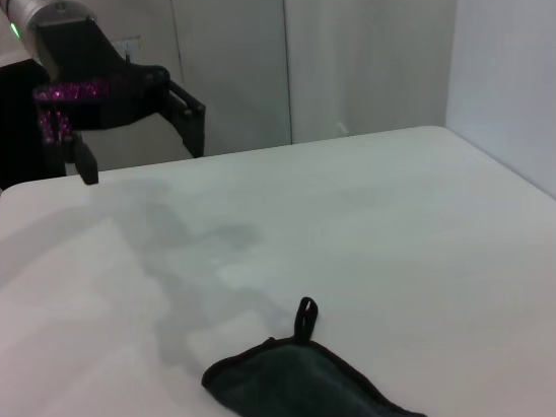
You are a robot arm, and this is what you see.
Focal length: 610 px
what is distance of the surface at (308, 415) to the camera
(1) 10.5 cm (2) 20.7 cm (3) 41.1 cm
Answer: 3
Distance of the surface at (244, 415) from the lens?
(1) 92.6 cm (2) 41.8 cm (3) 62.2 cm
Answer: 2
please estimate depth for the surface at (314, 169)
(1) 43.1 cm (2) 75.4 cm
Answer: 2
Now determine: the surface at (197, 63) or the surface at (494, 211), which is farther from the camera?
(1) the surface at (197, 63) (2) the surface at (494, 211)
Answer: 1
